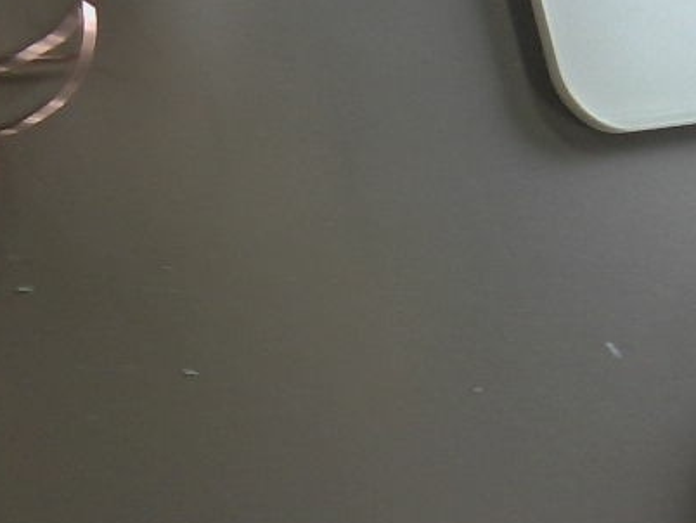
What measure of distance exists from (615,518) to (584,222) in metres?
0.128

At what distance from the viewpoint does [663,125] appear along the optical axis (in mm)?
396

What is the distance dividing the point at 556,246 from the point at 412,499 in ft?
0.419

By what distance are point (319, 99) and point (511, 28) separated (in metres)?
0.106

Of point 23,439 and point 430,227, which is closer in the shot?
point 23,439

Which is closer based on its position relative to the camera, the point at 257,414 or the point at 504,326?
the point at 257,414

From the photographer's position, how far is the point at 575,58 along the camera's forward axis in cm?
38.4

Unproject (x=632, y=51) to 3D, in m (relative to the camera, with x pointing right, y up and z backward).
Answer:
(0.139, 0.103, -0.399)

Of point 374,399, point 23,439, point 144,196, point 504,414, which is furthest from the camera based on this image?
point 504,414

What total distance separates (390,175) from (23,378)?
165 millimetres

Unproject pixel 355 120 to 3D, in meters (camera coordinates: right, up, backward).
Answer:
(0.003, 0.060, -0.338)

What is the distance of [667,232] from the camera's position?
394 millimetres

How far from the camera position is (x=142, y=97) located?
30.3cm

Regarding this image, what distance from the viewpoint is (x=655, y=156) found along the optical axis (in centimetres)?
39.7

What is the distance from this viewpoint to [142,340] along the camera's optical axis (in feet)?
0.954

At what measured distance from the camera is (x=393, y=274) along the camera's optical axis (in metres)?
0.336

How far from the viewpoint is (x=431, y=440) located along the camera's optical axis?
0.333 meters

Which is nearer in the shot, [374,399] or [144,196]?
[144,196]

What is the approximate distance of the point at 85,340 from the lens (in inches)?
11.12

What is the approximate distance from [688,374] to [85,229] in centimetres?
27.6

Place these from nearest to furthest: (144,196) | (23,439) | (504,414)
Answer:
(23,439) → (144,196) → (504,414)

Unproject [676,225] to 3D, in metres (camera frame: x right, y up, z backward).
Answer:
(0.155, 0.017, -0.396)

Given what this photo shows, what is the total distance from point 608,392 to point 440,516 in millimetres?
96
